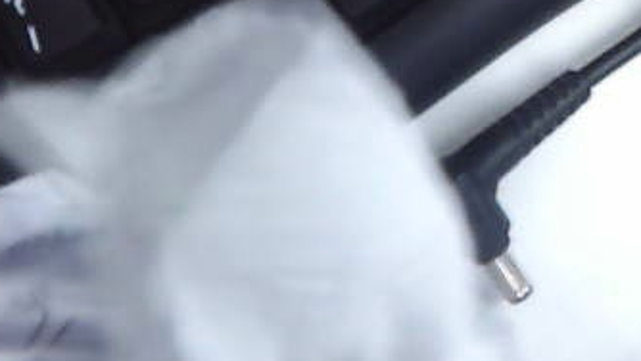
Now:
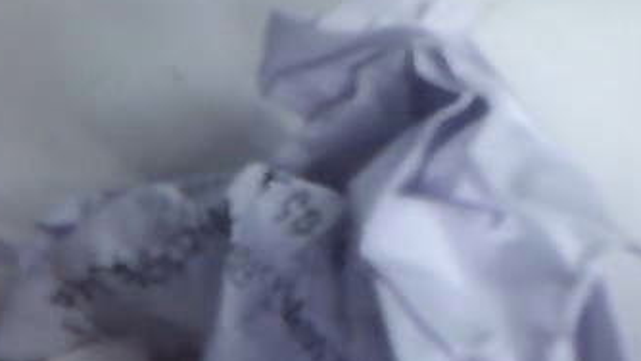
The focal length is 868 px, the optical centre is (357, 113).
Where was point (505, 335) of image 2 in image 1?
out of view
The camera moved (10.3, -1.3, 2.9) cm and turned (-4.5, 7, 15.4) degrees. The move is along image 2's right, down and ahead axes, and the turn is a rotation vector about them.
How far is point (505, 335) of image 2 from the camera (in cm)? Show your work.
Same point in image 1: out of view, so can't triangulate
Depth by eye ≈ 8.7 cm
